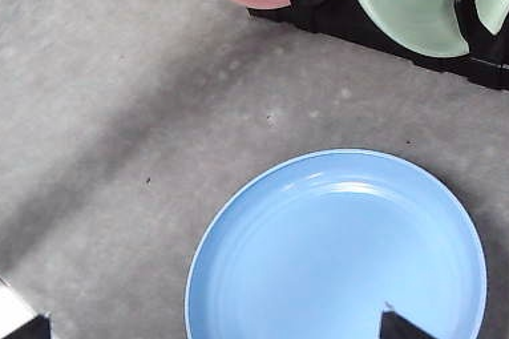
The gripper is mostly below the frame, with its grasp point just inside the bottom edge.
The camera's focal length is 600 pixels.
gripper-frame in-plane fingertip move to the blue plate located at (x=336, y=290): right 8.2 cm, then down 13.6 cm
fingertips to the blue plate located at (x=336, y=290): 29.1 cm
